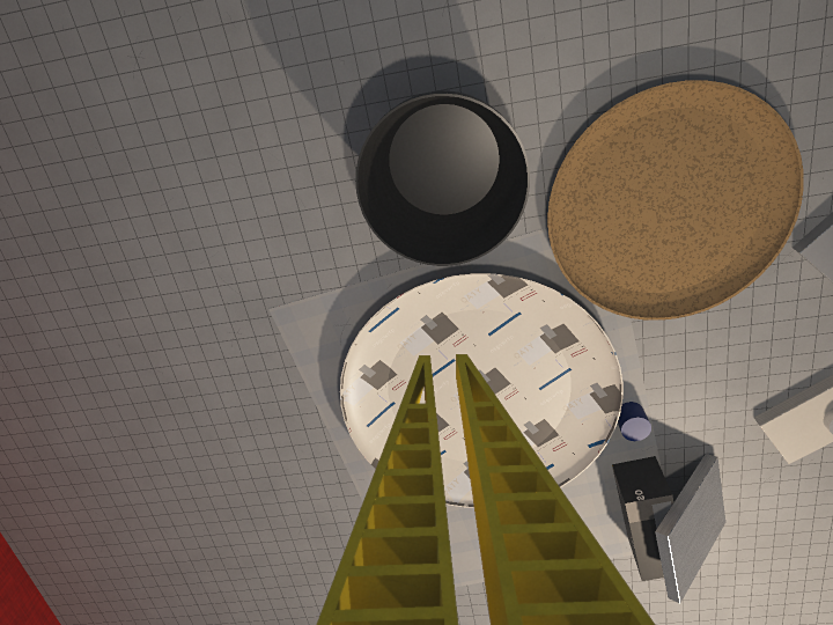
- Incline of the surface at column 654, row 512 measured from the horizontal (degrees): 0
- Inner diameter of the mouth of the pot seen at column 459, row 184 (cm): 12.4
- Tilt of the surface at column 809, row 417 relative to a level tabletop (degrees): 0
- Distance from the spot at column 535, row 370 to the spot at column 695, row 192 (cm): 21.6
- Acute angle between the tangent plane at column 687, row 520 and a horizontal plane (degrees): 49
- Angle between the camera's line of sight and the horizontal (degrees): 63
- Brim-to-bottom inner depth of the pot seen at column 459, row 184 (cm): 7.6
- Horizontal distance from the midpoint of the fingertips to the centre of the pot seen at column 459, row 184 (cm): 2.6
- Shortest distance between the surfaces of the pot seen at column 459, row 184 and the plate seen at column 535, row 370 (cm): 3.9
